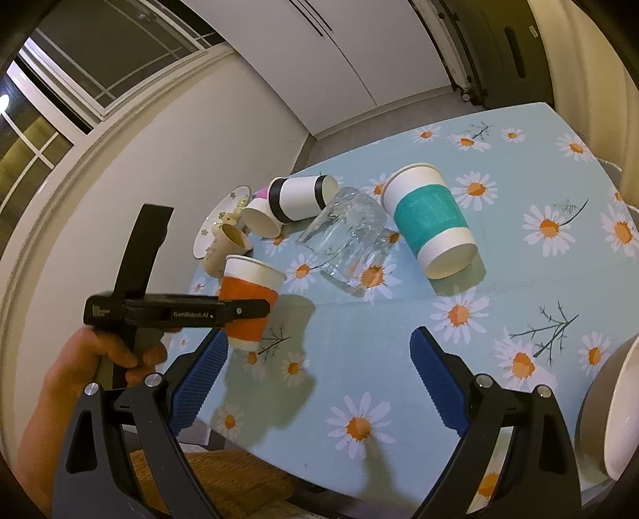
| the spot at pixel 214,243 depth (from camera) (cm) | 41.1 |
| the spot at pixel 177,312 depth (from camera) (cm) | 16.2 |
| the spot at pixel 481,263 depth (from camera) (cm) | 19.4 |
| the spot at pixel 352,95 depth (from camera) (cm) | 123.5 |
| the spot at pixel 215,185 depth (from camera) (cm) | 94.0 |
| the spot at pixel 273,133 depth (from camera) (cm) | 128.1 |
